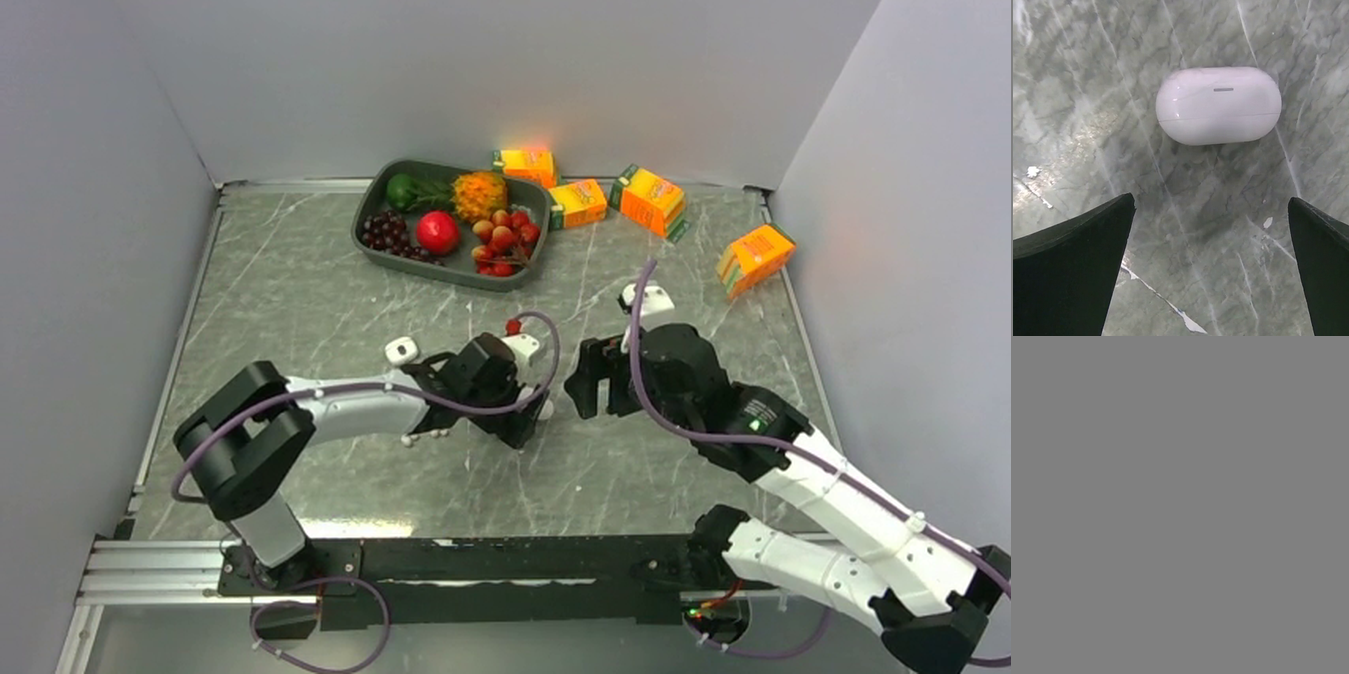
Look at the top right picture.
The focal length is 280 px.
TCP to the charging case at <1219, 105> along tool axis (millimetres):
31
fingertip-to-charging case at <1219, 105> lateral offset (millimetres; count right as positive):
4
